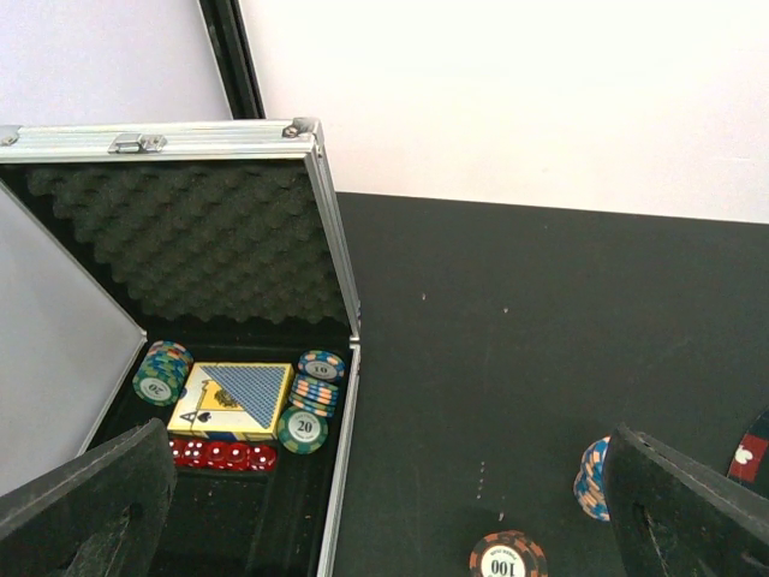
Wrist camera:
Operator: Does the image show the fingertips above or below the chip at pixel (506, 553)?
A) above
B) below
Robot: A
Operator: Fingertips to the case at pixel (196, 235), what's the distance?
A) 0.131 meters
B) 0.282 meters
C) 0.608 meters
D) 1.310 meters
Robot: B
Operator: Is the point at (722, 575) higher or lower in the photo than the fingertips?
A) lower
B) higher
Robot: A
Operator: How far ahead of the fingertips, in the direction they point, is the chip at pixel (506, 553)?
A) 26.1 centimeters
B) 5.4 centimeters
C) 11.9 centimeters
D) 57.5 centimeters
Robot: C
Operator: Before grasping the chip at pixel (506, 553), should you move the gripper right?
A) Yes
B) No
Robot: A
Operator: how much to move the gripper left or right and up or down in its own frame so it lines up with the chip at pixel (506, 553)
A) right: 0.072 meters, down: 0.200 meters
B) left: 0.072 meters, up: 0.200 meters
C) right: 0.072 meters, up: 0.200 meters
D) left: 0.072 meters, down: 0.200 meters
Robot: A
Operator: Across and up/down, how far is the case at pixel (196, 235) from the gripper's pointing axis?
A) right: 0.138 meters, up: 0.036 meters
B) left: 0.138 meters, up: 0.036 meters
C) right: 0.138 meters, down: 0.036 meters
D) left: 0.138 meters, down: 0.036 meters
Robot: D
